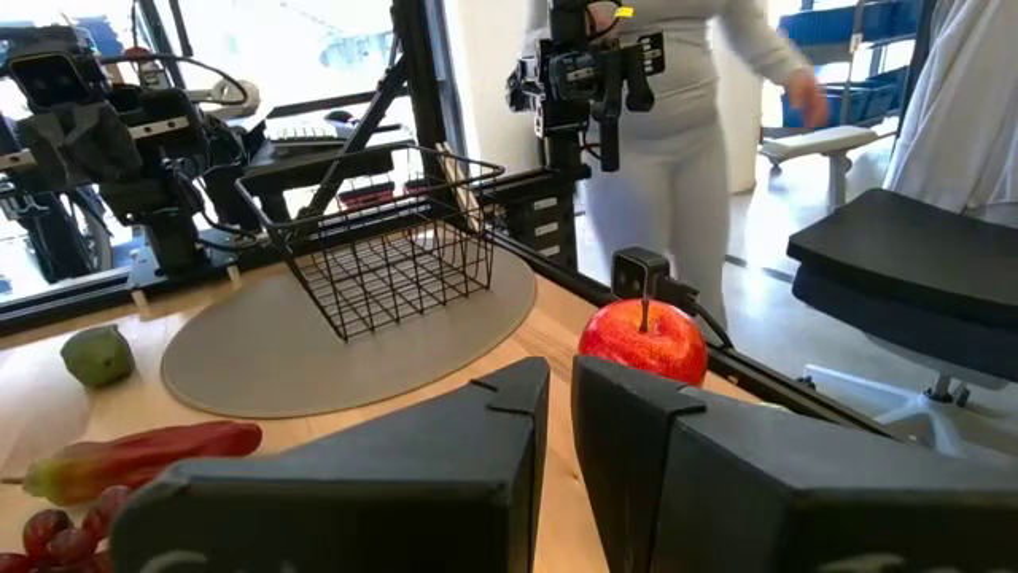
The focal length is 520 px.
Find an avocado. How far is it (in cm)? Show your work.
Position in the image: (97, 355)
Edge pixels: (88, 330), (108, 384)
Size in the image = √((108 - 88)² + (384 - 330)²) = 58 px
Actual size ≈ 5.0 cm
Depth = focal length × actual size / size in the image = 520 × 5.0 / 58 = 44.8 cm
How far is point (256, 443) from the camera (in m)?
0.350
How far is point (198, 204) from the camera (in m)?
0.639
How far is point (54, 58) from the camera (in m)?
0.445
